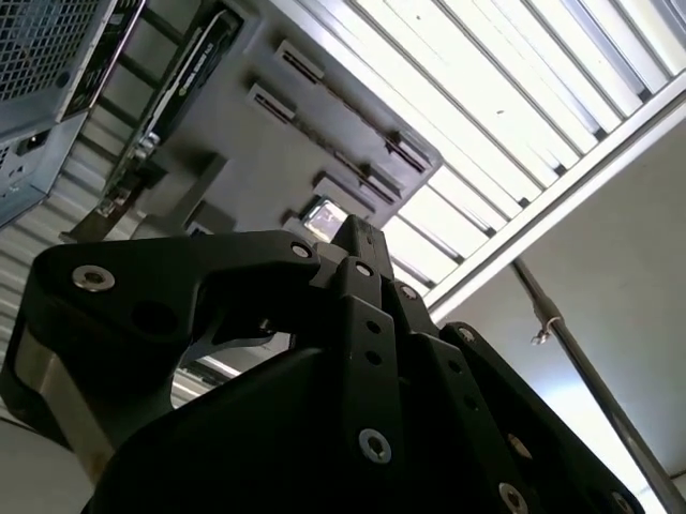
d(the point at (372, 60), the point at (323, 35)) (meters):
0.040
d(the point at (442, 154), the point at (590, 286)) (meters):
1.227
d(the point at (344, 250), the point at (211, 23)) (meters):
0.184
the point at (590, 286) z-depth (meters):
1.341
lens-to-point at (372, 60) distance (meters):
0.319
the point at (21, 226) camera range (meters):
0.394
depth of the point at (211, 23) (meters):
0.241
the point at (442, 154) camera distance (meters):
0.354
